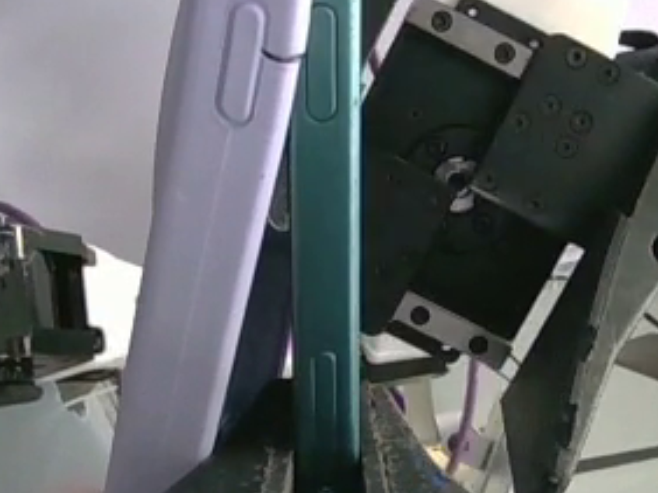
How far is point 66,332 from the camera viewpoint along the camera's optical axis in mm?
441

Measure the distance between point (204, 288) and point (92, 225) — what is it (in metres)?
0.72

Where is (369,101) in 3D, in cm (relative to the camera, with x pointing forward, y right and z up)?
(26.8, 1.2, 4.2)

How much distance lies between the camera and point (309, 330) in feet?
0.36

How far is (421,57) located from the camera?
0.26 metres

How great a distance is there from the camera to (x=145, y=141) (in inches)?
29.32

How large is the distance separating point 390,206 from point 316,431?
6.04 inches

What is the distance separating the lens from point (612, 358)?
0.21 m

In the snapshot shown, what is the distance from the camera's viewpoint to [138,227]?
0.80 meters

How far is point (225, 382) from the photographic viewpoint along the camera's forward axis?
4.19 inches

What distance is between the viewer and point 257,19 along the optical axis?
0.09 m

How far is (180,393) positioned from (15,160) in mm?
692

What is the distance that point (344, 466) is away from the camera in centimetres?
11.2

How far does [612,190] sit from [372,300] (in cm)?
7.4

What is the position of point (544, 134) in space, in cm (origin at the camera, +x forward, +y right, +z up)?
(25.5, 6.0, 3.1)

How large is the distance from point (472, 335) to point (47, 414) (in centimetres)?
57.6

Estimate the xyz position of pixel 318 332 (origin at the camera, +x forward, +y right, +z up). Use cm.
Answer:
(10.9, -0.1, -1.0)
